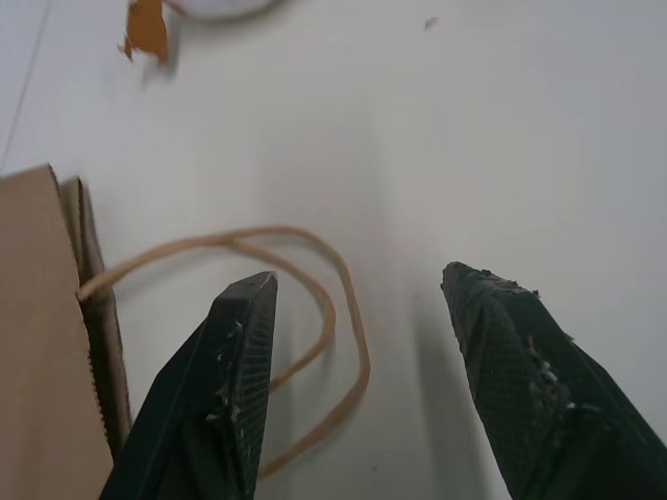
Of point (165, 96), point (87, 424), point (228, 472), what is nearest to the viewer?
point (228, 472)

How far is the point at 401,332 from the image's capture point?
0.468 ft

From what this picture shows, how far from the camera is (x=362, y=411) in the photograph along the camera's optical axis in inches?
5.31

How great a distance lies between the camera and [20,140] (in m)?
0.23

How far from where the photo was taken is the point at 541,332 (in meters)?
0.07

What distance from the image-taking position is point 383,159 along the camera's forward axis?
6.75 inches

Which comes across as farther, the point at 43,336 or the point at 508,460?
the point at 43,336

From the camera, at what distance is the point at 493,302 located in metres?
0.08

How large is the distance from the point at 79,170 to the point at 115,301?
8.2cm

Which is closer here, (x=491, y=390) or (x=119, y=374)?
(x=491, y=390)

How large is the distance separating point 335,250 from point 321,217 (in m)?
0.02

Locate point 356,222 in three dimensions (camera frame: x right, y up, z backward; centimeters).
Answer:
(0.8, 1.1, -16.3)

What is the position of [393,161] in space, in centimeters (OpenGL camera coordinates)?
(2.4, 3.6, -17.0)

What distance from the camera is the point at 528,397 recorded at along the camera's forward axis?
0.215ft

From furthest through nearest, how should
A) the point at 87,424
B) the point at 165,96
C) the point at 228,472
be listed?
the point at 165,96 > the point at 87,424 > the point at 228,472

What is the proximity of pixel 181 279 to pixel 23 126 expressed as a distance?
157 mm

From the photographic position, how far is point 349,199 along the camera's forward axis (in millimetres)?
167

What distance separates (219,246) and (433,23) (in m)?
0.14

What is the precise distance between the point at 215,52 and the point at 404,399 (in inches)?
7.69

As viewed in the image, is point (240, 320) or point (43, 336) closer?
point (240, 320)

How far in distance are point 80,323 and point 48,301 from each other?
17mm

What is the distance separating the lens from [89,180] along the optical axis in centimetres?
20.0

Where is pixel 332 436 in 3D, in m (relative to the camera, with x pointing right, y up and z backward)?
(-0.001, -0.061, -0.133)
